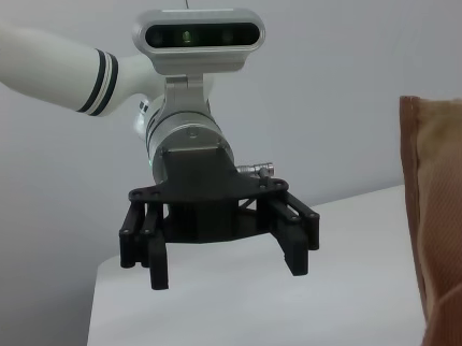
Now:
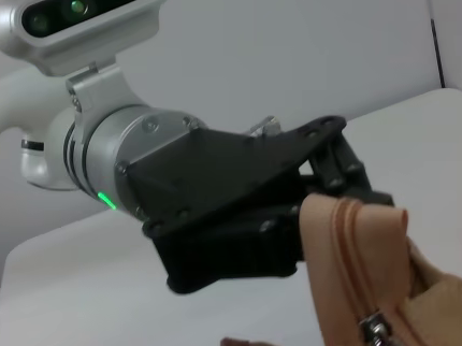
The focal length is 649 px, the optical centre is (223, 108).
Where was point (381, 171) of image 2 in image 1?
hidden
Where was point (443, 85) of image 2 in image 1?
out of view
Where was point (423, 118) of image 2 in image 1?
out of view
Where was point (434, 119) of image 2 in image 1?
out of view
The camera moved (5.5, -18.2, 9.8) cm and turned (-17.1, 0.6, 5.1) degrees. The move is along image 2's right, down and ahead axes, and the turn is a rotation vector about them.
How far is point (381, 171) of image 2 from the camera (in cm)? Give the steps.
In image 1: hidden, so can't triangulate
Depth ≈ 72.9 cm
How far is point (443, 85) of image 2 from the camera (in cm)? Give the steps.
In image 1: out of view, so can't triangulate
Depth ≈ 89.4 cm
